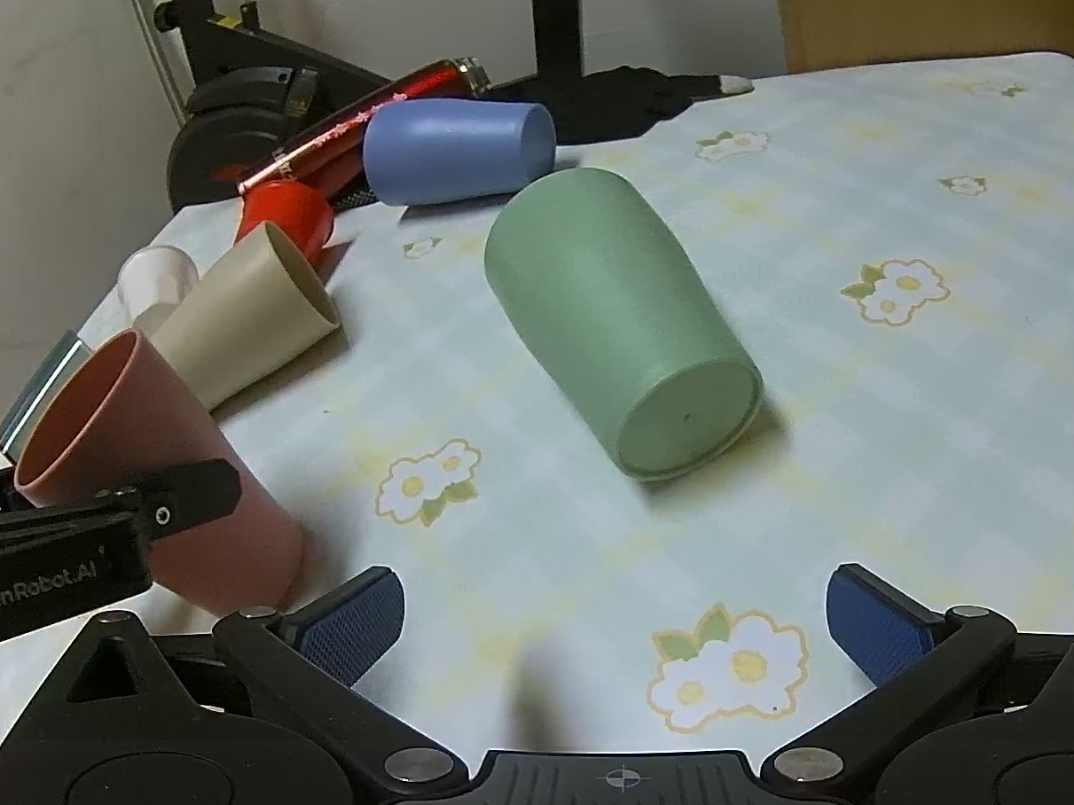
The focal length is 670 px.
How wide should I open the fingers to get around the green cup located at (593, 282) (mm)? 58
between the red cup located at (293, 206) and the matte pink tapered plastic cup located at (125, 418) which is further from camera red cup
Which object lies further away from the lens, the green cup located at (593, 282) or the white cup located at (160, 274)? white cup
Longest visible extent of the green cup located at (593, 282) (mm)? 115
